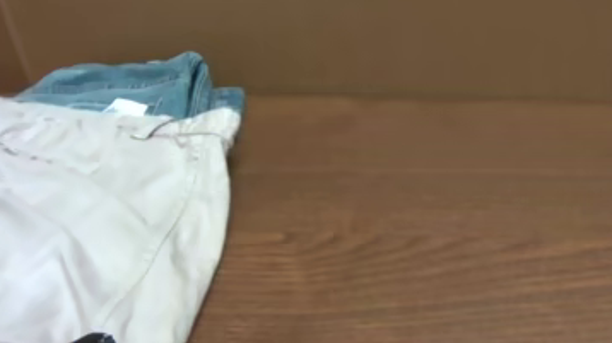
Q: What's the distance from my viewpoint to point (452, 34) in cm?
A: Somewhere near 57.9 cm.
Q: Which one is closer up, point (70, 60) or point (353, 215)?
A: point (353, 215)
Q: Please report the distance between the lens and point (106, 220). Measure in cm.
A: Estimated at 38.5 cm.
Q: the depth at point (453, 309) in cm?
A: Its depth is about 33.4 cm.
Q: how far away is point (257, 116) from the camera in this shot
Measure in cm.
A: Looks like 60.9 cm.
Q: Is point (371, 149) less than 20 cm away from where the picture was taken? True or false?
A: false
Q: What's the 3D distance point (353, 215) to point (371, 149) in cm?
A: Straight line: 11.1 cm.
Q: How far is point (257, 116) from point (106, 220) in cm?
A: They're about 25.3 cm apart.
